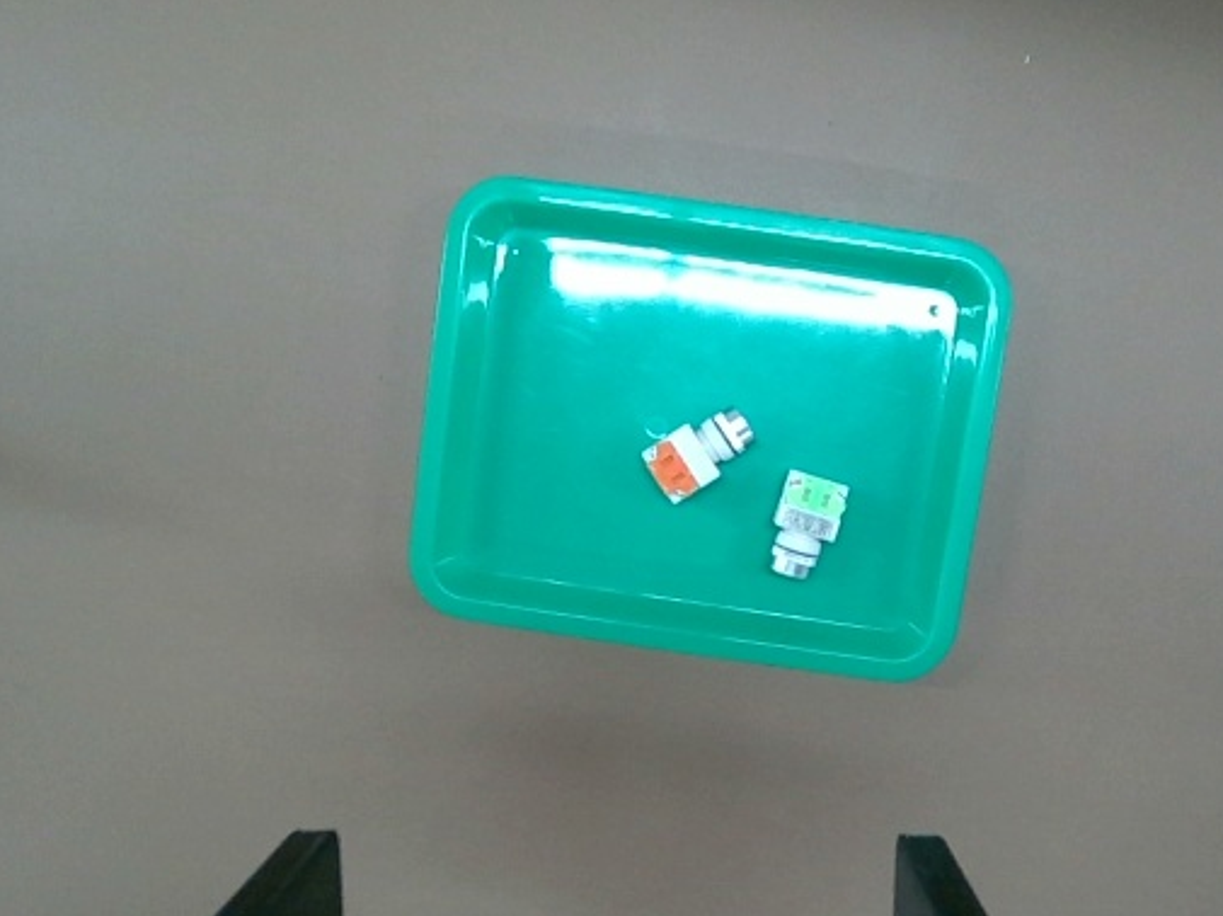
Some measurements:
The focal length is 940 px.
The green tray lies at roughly 577 mm from the camera.
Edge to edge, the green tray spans 329 mm.
